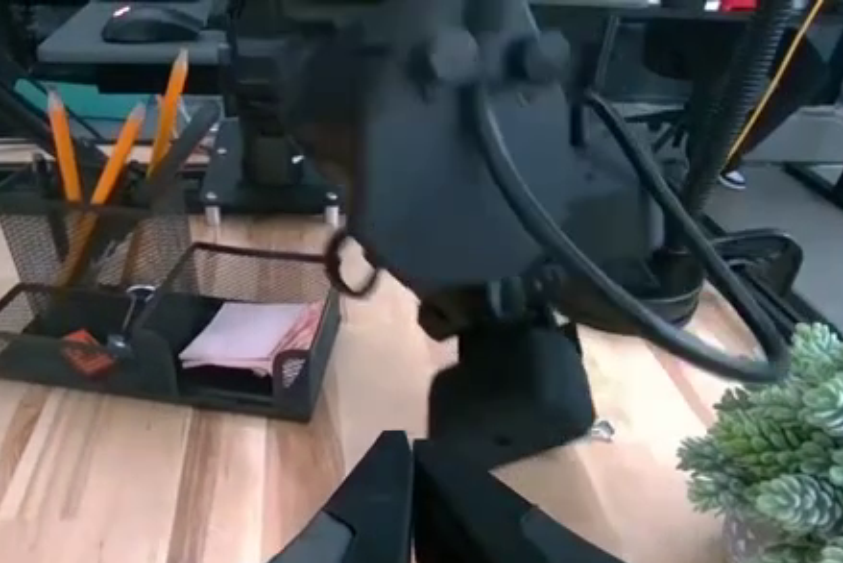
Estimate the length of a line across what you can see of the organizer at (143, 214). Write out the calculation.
Physical size ≈ 11.2 cm
Edge pixels: (3, 228), (189, 225)
Apparent size = sqrt((189 - 3)^2 + (228 - 225)^2) = 186 px
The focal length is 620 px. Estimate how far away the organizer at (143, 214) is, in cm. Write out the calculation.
Depth = focal length * physical size / apparent size = 620 * 11.2 / 186 = 37.3 cm
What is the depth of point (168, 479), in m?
0.33
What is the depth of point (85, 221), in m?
0.37
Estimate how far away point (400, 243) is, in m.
0.17
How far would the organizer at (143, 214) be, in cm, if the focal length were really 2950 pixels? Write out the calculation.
Depth = focal length * physical size / apparent size = 2950 * 11.2 / 186 = 177.6 cm
